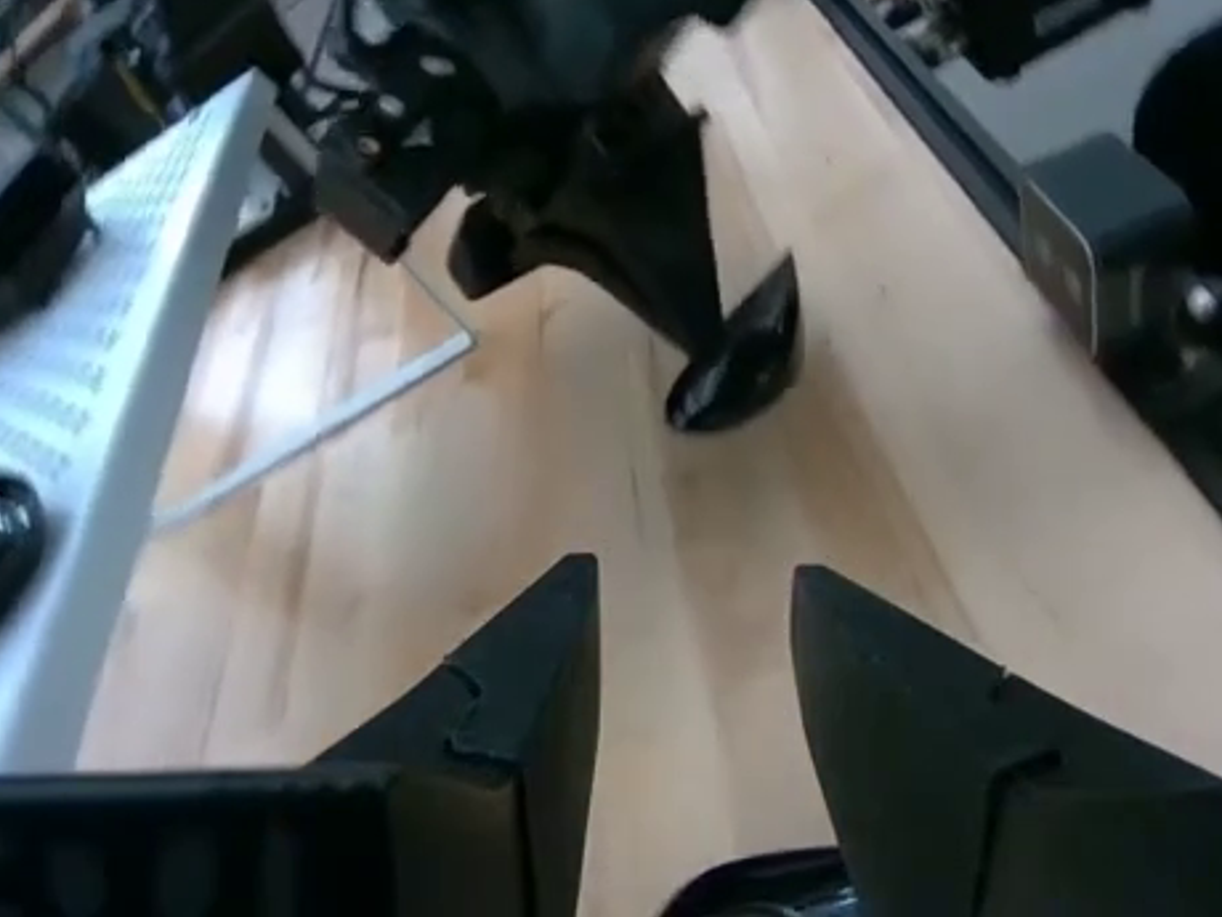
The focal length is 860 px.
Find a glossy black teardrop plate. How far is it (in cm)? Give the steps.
Location: (729, 386)
Edges: (687, 432), (799, 308)
Size in the image = √((799 - 687)² + (432 - 308)²) = 167 px
Actual size ≈ 5.8 cm
Distance = focal length · actual size / size in the image = 860 · 5.8 / 167 = 29.9 cm
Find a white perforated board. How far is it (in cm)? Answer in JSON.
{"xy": [49, 410], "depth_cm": 22.6}
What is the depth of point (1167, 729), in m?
0.194
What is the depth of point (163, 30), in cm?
54.7
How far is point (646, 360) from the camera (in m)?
0.359
